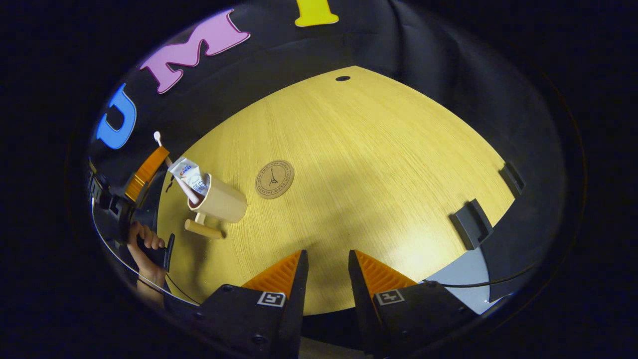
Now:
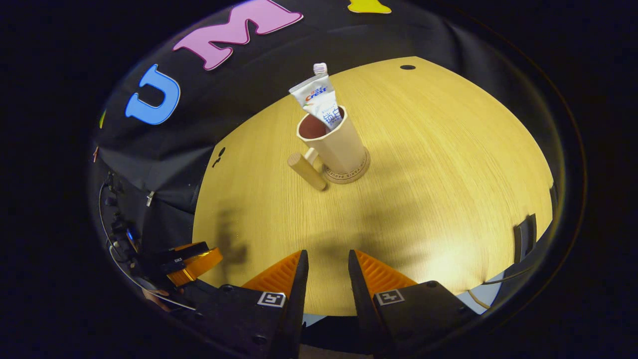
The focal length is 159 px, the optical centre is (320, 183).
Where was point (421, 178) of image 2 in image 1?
[341, 184]
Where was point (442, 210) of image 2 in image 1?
[365, 211]
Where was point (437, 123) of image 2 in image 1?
[360, 131]
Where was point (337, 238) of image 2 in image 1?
[273, 247]
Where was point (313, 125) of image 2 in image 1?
moved
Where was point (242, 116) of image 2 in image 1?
[190, 139]
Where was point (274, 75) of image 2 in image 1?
[218, 97]
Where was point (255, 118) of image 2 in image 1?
[202, 141]
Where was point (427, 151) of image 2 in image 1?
[348, 159]
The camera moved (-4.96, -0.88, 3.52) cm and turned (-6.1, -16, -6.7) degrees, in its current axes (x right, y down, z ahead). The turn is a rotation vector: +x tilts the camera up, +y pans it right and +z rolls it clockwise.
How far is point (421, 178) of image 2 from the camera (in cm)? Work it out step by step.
Same point in image 1: (341, 184)
Lens distortion: too large to triangulate
Depth ≈ 22.2 cm
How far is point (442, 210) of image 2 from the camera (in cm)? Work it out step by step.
Same point in image 1: (365, 211)
Lens distortion: too large to triangulate
Depth ≈ 18.3 cm
